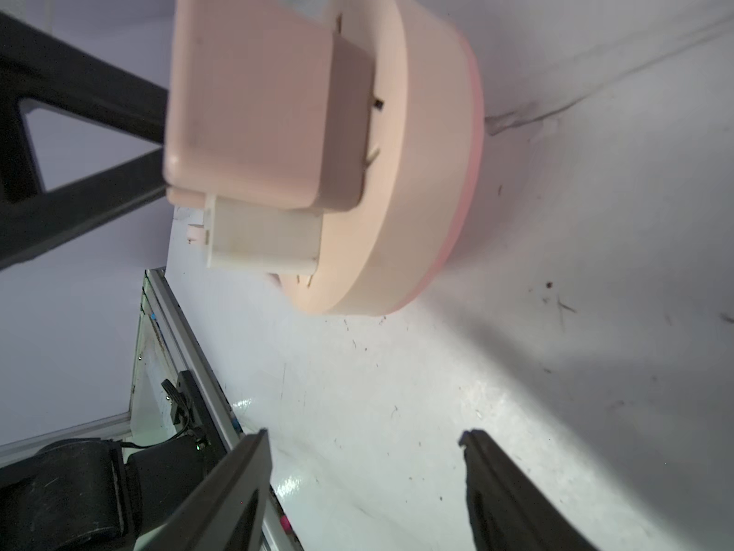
### What is the small white plug located at (264, 235)'s position relative to the fingertips, in the tool frame (inches)? Answer in JSON. Count right and down and forward as positive.
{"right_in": -1.2, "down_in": -2.1, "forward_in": 1.2}

